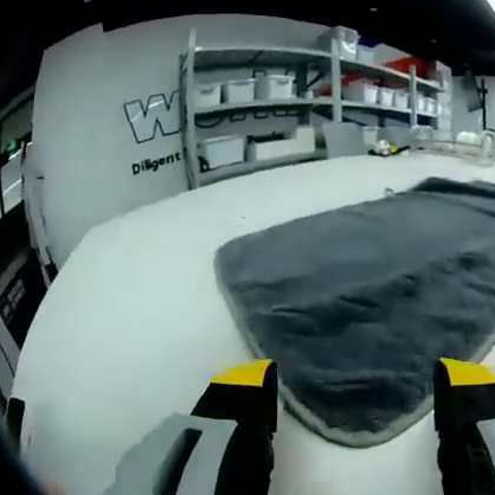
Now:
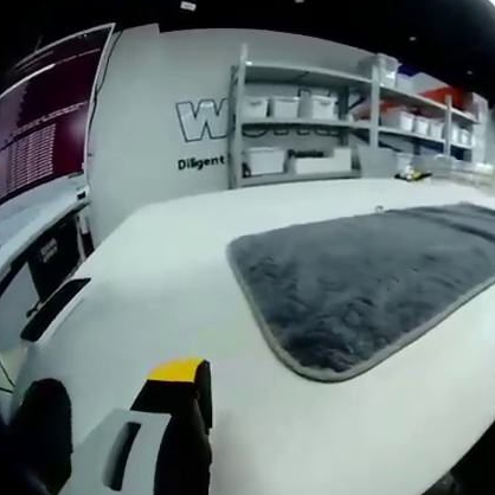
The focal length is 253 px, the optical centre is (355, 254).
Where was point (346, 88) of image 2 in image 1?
[304, 65]
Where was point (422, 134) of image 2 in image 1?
[387, 105]
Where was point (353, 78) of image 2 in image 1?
[312, 53]
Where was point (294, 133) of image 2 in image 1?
[251, 117]
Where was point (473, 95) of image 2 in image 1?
[436, 63]
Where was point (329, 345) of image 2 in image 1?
moved
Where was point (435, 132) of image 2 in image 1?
[400, 102]
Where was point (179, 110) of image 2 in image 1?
[127, 111]
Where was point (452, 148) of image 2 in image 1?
[419, 117]
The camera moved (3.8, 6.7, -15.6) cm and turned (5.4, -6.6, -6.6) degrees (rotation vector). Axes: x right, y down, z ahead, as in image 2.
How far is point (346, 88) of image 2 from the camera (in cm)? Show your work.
Match in image 1: (304, 65)
Lens distortion: too large to triangulate
Depth by eye ≈ 272.0 cm
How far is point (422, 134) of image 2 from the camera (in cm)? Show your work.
Match in image 1: (387, 105)
Lens distortion: too large to triangulate
Depth by eye ≈ 312.9 cm
